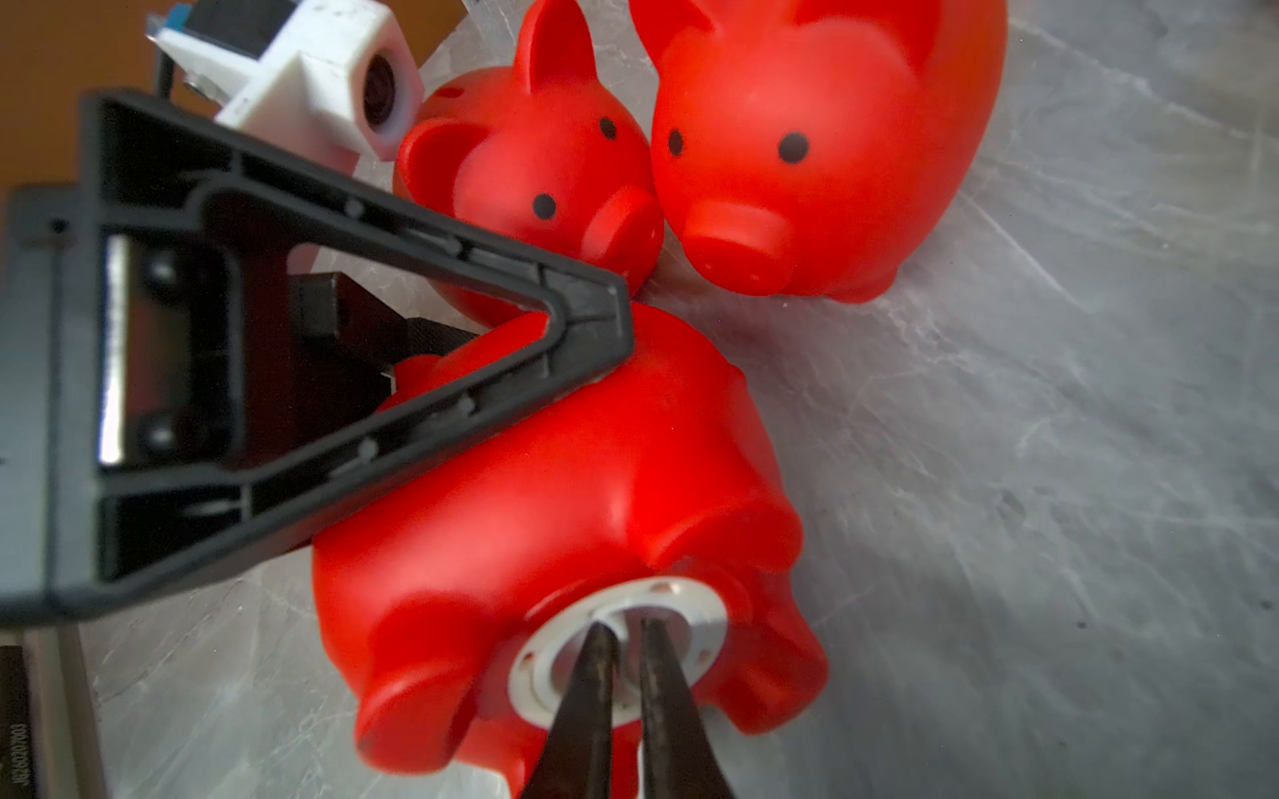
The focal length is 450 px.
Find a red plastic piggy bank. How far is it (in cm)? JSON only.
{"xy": [615, 514], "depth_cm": 7.5}
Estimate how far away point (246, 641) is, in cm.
22.2
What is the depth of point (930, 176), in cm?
11.9
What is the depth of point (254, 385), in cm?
6.9
